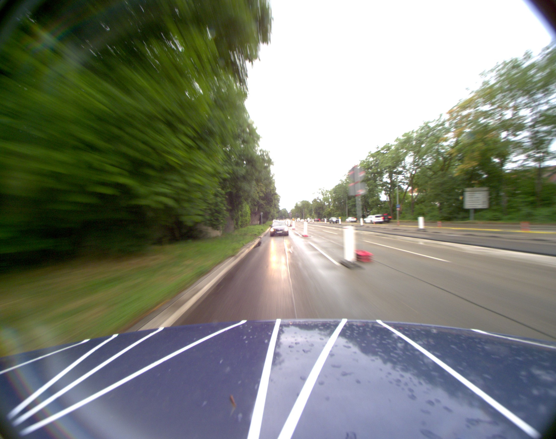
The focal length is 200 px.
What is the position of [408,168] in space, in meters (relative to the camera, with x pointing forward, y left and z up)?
(35.49, -23.56, 9.64)

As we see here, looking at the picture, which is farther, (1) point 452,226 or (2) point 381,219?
(2) point 381,219

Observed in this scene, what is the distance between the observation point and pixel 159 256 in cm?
714

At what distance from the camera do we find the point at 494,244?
9.85 metres

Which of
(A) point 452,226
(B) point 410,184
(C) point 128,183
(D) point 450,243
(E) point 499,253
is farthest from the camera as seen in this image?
(B) point 410,184

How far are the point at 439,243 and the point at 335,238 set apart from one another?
660cm

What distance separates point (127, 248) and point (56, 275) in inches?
61.3

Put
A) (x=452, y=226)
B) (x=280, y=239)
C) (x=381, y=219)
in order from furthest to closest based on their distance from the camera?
(x=381, y=219), (x=452, y=226), (x=280, y=239)

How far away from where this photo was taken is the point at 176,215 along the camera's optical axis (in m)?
5.19

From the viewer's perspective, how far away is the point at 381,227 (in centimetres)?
2622

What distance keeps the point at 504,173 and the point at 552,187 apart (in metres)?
7.12

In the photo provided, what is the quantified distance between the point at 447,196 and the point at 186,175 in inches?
1318

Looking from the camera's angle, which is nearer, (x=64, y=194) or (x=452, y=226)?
(x=64, y=194)

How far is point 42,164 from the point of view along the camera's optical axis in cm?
252

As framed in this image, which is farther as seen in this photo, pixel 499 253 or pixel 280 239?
pixel 280 239

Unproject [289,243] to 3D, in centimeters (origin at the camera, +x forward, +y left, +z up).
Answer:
(1360, -72, -153)

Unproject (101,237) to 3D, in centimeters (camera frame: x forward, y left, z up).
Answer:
(517, 469, -42)

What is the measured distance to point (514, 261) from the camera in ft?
21.9

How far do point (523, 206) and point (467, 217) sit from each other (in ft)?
18.3

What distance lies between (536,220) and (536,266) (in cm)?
2110

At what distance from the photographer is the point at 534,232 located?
46.4 ft

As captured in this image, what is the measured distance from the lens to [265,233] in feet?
68.8

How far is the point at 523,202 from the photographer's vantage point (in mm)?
20466
